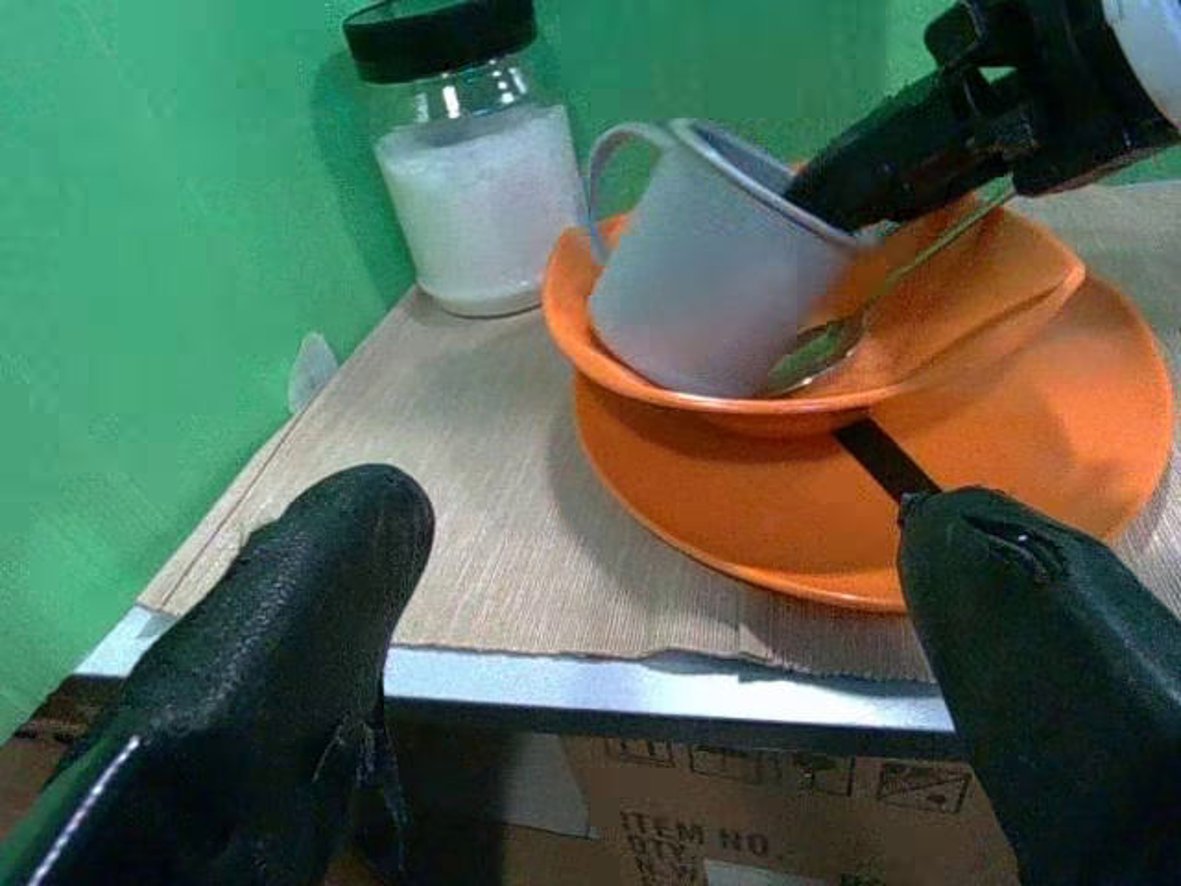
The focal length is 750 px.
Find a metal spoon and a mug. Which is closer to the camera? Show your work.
Metal spoon: pixel (822, 349), depth ≈ 30.5 cm
Mug: pixel (711, 281), depth ≈ 24.3 cm
Compare the depths: 24.3 < 30.5
Answer: mug
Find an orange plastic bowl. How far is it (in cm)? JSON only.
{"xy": [993, 287], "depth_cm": 27.4}
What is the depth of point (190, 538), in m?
0.32
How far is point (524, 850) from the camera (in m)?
0.81
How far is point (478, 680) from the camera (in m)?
0.24
